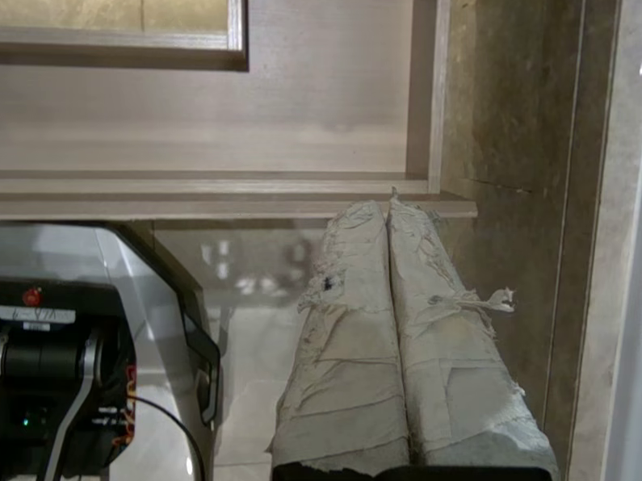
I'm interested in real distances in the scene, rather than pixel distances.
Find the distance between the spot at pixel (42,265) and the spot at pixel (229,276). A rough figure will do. Best guess: 15 in.
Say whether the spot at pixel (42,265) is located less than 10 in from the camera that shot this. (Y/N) N.
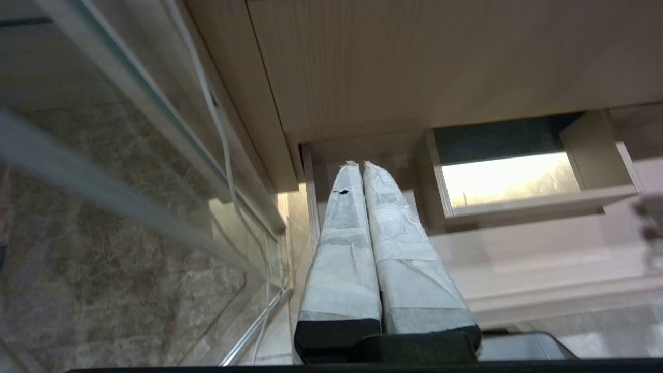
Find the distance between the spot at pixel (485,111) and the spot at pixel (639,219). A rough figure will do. Best guess: 20 in.
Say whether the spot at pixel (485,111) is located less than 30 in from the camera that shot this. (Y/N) Y.
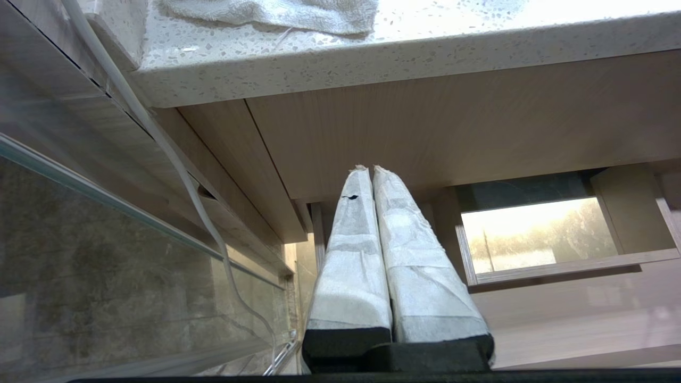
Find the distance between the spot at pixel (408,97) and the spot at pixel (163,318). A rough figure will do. Best guess: 12 in.
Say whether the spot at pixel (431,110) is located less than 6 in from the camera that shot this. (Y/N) N.
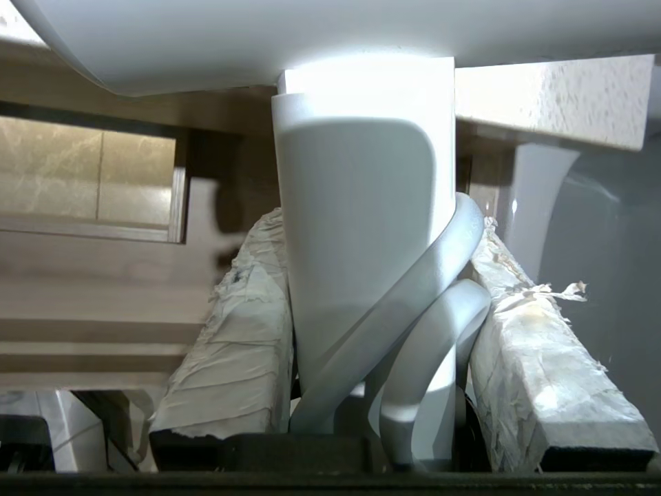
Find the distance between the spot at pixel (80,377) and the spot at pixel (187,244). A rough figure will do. Best guess: 11 in.
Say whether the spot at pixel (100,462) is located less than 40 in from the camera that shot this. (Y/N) Y.
